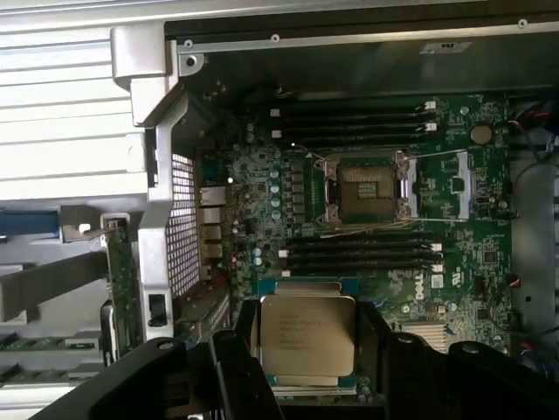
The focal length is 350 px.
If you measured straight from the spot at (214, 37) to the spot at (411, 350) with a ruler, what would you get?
I get 7.4 inches.

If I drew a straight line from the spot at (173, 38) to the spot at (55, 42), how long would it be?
Looks like 10.5 inches.

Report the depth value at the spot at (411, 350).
Looks like 3.7 inches.

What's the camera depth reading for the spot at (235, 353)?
The camera is 3.7 inches from the spot at (235, 353).

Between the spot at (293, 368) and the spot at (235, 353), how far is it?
Roughly 2.0 inches.

